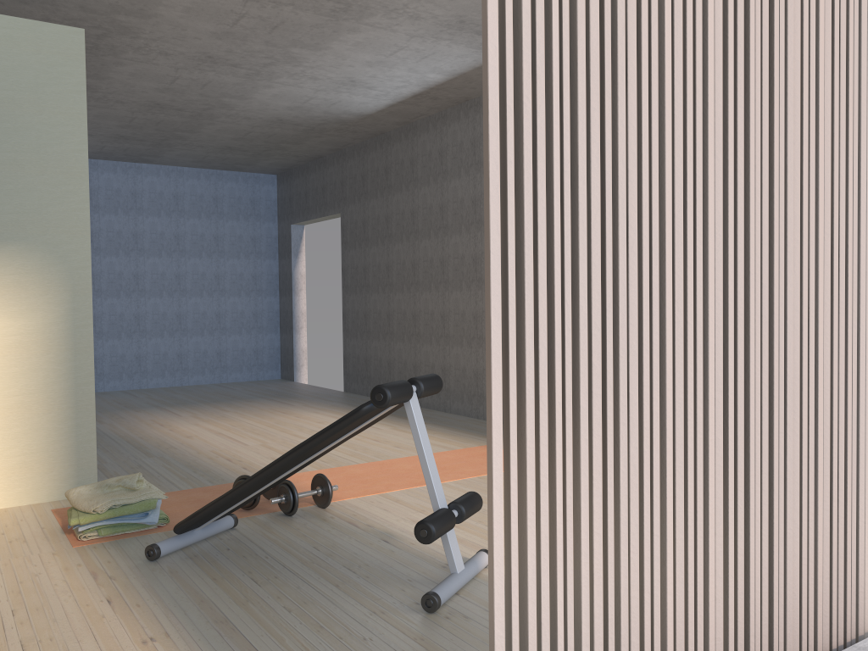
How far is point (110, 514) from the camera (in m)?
3.441
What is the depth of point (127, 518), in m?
3.466
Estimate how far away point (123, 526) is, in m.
3.489
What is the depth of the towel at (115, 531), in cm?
352.7
